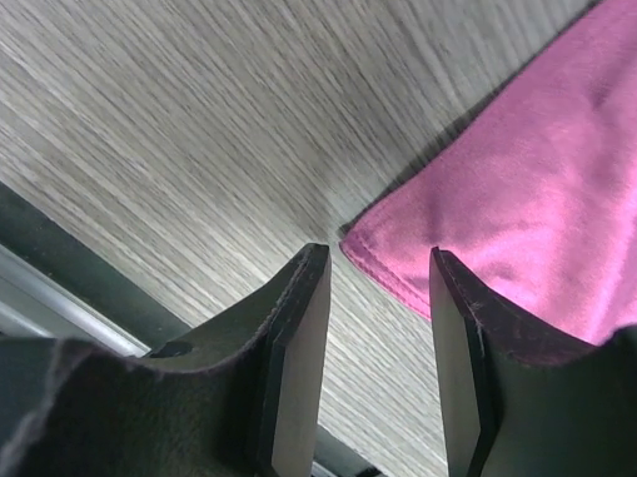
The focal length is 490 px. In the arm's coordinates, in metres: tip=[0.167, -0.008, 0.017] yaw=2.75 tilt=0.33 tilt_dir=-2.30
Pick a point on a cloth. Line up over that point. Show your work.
Cloth: pixel (611, 195)
Spot straight below the gripper: (375, 242)
Offset right in the picture ≈ 0.077 m
Offset up in the picture ≈ 0.011 m
Picture right, in the arm's axes = (cos(yaw), sin(yaw)) = (cos(2.75), sin(2.75)) = (-0.924, 0.382)
Picture up, in the arm's axes = (-sin(yaw), cos(yaw)) = (-0.382, -0.924)
Move = offset right * picture right + offset up * picture up = 0.077 * (-0.924, 0.382) + 0.011 * (-0.382, -0.924) = (-0.075, 0.019) m
New position = tip + move = (0.167, -0.008) + (-0.075, 0.019) = (0.092, 0.011) m
Distance to move = sqrt((-0.075)^2 + 0.019^2) = 0.077 m
Already lined up (within 0.02 m)? 0.077 >= 0.02, so no
